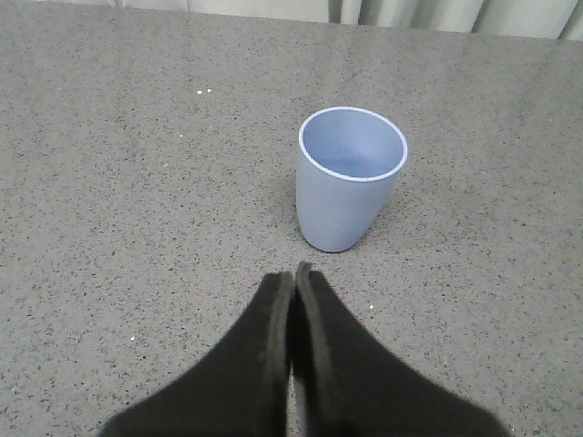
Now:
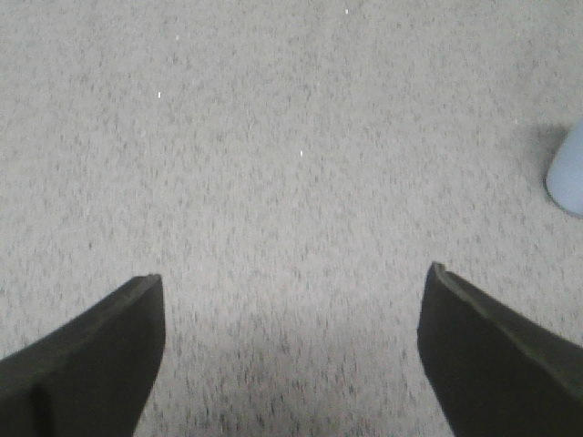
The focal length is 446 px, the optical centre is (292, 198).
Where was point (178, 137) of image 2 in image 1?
[194, 171]
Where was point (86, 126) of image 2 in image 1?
[117, 157]
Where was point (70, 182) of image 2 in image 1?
[100, 201]
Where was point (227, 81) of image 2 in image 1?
[239, 129]
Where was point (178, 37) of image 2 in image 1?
[199, 93]
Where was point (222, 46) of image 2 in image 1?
[236, 102]
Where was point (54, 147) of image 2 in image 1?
[88, 172]
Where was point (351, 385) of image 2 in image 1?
hidden
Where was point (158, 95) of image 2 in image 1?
[180, 136]
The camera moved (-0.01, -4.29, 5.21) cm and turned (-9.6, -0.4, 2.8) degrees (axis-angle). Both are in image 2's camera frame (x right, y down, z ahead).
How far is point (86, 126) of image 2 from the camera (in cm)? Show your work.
Match in image 1: (117, 157)
Lens distortion: small
Corrected for the turn = (117, 157) rotated by (9.6, 0.4, -2.8) degrees = (112, 89)
Disparity in y = 89 - 126 = -37 px
Pixels from centre = 89 - 198 = -109 px
Depth = (focal length · move down - pixels from centre · move ahead) / disparity = (446 · (-4.29) - (-109) · 5.21) / (-37) = (-1913.34 - (-567.89)) / (-37) = -1345.45 / (-37) = 36.4 cm
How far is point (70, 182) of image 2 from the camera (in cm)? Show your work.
Match in image 1: (100, 201)
Lens distortion: small
Corrected for the turn = (100, 201) rotated by (9.6, 0.4, -2.8) degrees = (100, 135)
Disparity in y = 135 - 182 = -47 px
Pixels from centre = 135 - 198 = -63 px
Depth = (focal length · move down - pixels from centre · move ahead) / disparity = (446 · (-4.29) - (-63) · 5.21) / (-47) = (-1913.34 - (-328.23)) / (-47) = -1585.11 / (-47) = 33.7 cm
